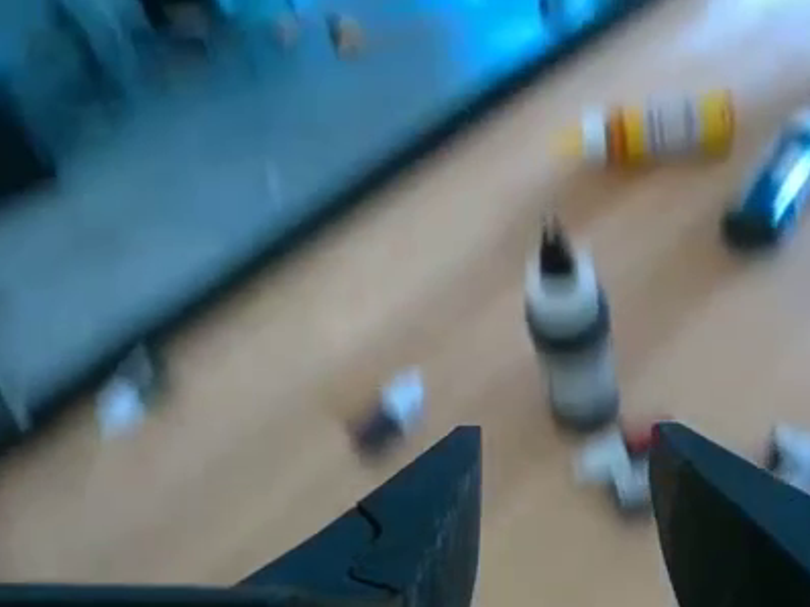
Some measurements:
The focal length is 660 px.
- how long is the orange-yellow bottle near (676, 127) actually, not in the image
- 0.107 m.
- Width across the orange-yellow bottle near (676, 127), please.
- I'd put it at 0.036 m.
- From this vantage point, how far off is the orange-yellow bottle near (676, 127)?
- The orange-yellow bottle near (676, 127) sits about 0.423 m away.
